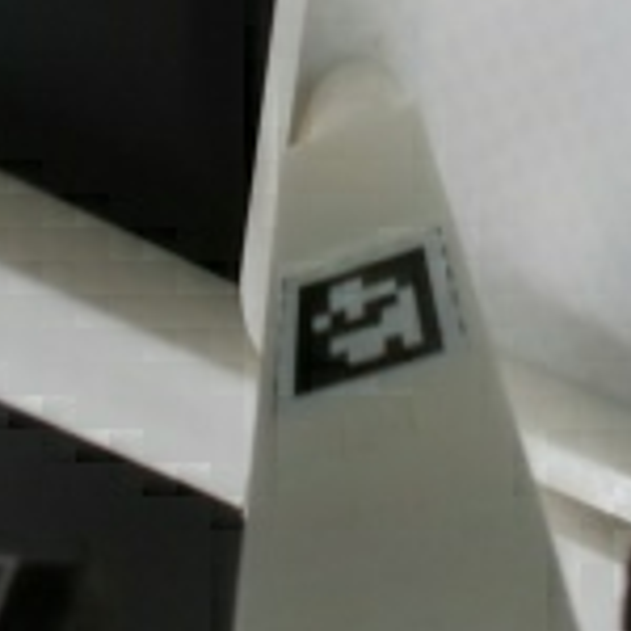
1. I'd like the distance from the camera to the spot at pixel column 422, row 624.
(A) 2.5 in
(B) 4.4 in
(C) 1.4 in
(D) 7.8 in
(A)
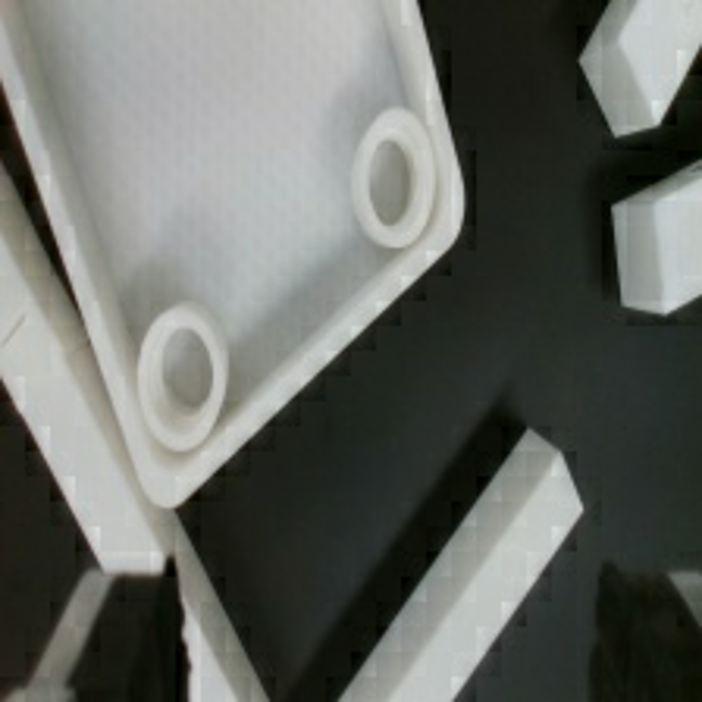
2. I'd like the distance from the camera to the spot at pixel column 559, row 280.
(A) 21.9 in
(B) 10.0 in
(B)
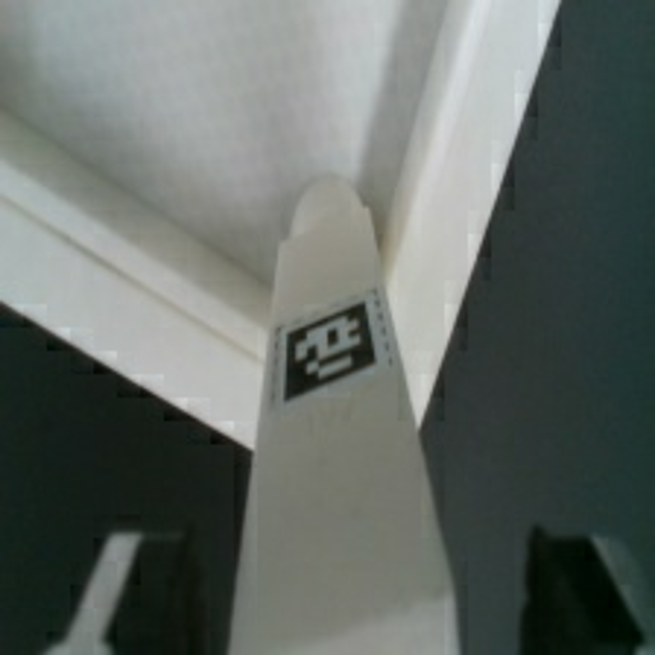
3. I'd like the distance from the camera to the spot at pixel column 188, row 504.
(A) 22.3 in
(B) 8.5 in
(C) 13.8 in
(B)
